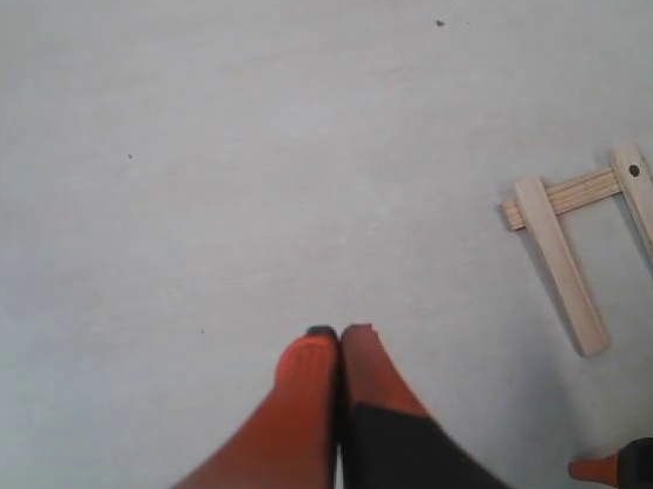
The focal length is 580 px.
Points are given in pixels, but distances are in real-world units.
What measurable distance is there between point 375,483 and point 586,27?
1.416ft

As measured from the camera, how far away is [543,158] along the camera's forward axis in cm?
38.1

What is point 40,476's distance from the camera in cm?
29.3

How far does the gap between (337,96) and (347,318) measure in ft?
0.461

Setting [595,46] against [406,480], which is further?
[595,46]

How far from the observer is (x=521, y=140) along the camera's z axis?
1.251ft

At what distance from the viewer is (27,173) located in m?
0.323

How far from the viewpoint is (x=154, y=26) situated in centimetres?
35.5

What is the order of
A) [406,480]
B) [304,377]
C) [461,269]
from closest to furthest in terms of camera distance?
[406,480] < [304,377] < [461,269]

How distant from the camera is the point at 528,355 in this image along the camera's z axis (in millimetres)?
349

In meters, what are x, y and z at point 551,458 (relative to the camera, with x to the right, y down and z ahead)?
(0.128, 0.121, 0.338)

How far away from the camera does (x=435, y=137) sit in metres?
0.371

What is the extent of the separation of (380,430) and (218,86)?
30.8 cm

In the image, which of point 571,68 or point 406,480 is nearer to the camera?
point 406,480

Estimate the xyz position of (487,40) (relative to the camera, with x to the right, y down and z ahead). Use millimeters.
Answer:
(111, -141, 395)

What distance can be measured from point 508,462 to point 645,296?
0.139 m

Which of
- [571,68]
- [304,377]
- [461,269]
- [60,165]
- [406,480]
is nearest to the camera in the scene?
[406,480]

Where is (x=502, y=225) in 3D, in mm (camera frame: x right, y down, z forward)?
(111, -12, 365)

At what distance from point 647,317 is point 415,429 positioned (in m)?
0.344

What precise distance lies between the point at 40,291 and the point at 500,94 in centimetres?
30.5

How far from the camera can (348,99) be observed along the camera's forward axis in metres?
0.366

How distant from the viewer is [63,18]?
13.63 inches
